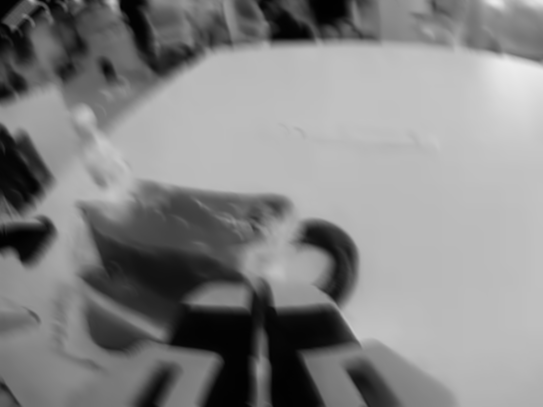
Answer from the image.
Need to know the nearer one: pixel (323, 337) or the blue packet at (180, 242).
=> Pixel (323, 337).
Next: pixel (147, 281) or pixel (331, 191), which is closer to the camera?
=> Pixel (147, 281).
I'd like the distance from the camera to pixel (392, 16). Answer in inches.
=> About 83.6in.
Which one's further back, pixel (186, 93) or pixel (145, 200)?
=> Pixel (186, 93).
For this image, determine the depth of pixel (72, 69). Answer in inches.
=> About 144.5in.
